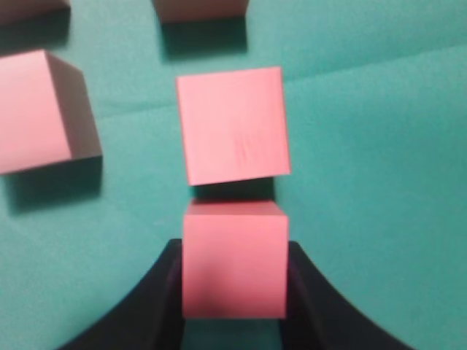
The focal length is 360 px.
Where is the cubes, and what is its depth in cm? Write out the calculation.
Location: (234, 259)
Edges: (235, 203), (235, 318)
Apparent size = 318 - 203 = 115 px
Real size ≈ 3.4 cm
Distance from the camera = focal length × real size / apparent size = 360 × 3.4 / 115 = 10.6 cm
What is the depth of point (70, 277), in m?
0.129
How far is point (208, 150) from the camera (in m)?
0.099
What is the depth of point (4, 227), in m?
0.127
